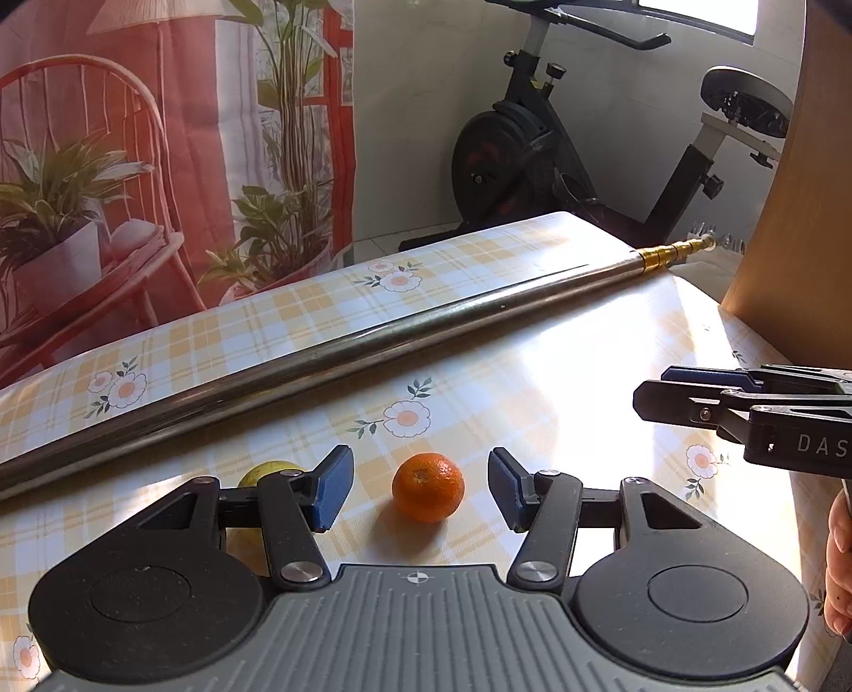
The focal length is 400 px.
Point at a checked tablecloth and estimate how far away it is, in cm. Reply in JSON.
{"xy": [533, 394], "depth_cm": 27.6}
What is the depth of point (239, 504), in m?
0.09
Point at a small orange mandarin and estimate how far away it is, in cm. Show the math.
Location: (427, 486)
Edges: (392, 495), (463, 481)
Size in pixels = √((463 - 392)² + (495 - 481)²) = 72 px
Physical size ≈ 3.7 cm
Distance = focal length · physical size / size in pixels = 400 · 3.7 / 72 = 20.6 cm
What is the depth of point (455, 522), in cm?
20.5
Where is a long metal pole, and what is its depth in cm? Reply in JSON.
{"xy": [373, 346], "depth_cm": 27.2}
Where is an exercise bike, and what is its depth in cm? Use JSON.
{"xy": [559, 139], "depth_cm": 90.0}
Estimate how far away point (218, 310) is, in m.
0.34
